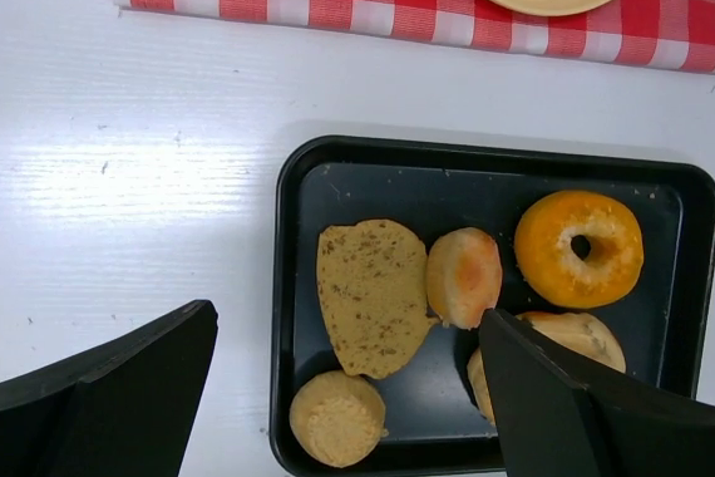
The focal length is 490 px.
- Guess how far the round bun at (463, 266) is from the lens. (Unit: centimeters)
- 31.5 cm
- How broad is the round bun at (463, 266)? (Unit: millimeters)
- 50 mm
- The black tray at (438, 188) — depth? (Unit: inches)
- 14.1 in
